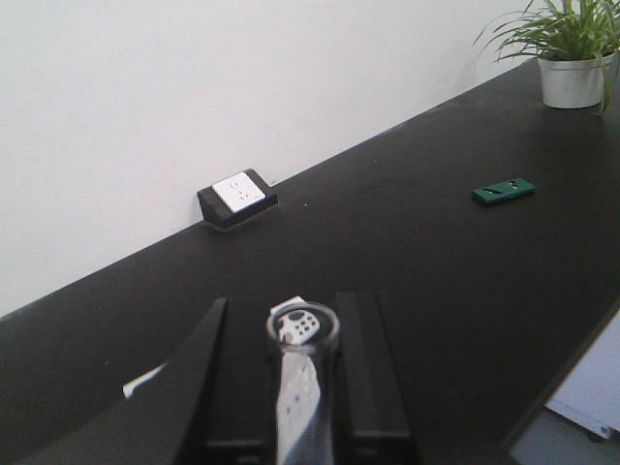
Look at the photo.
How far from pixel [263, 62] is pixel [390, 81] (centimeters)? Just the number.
44.5
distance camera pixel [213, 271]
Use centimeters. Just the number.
85.9
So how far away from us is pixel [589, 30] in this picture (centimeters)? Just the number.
117.0
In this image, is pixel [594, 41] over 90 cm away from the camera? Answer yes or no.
Yes.
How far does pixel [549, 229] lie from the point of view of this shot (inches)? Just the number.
31.3
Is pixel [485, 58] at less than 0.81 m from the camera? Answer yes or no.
No.
